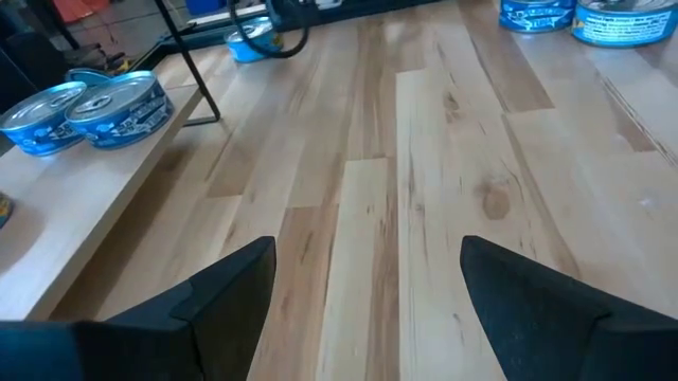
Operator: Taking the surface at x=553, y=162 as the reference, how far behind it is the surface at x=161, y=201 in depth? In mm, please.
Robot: 69 millimetres
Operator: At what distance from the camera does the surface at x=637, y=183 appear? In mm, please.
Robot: 217 millimetres
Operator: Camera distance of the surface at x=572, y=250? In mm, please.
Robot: 196 millimetres
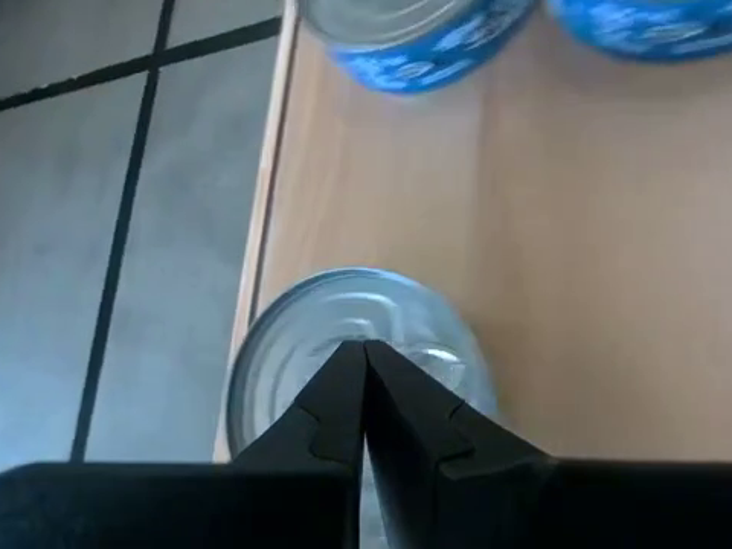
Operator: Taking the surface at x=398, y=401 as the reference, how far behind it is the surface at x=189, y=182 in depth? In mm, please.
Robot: 1417 millimetres
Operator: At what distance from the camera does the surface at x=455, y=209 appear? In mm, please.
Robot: 176 millimetres
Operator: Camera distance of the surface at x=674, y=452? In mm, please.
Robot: 135 millimetres
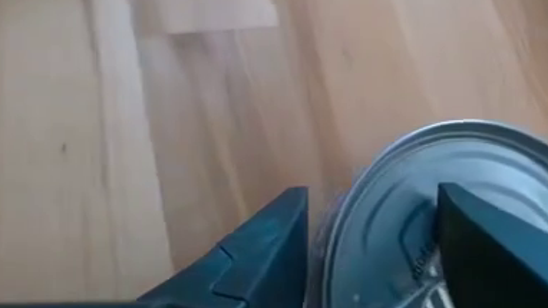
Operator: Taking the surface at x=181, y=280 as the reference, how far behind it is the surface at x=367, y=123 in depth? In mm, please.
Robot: 74 millimetres
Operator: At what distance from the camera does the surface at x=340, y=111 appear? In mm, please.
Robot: 142 millimetres
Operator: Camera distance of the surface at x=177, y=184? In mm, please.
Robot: 127 millimetres
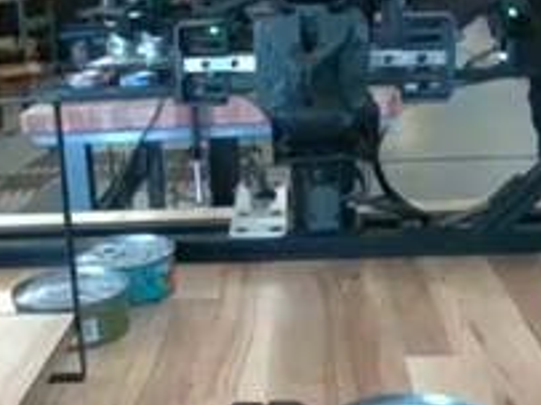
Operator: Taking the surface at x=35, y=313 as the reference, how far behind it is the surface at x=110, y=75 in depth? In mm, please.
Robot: 1417 millimetres
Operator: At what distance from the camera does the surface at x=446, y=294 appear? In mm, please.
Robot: 666 millimetres
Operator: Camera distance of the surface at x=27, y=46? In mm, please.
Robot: 4328 millimetres
